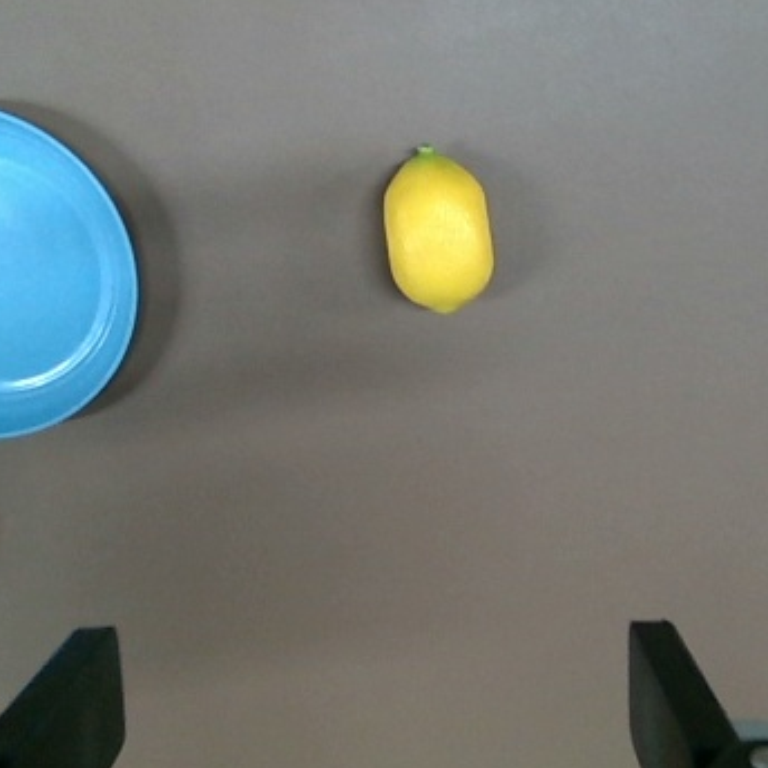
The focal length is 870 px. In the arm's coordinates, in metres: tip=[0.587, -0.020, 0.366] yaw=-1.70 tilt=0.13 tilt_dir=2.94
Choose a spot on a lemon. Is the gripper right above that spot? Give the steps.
Lemon: pixel (438, 231)
Where the gripper would land: (413, 285)
Offset right in the image ≈ 0.014 m
Offset up in the image ≈ 0.030 m
Image right, in the arm's axes = (cos(yaw), sin(yaw)) = (cos(-1.70), sin(-1.70)) = (-0.129, -0.992)
Image up, in the arm's axes = (-sin(yaw), cos(yaw)) = (0.992, -0.129)
Move = offset right × image right + offset up × image up = 0.014 × (-0.129, -0.992) + 0.030 × (0.992, -0.129) = (0.028, -0.018) m
Target = tip + move = (0.587, -0.020) + (0.028, -0.018) = (0.615, -0.038) m
Length of the move = √(0.028² + (-0.018)²) = 0.033 m
Lined up (within 0.02 m)? 0.033 ≥ 0.02, so no
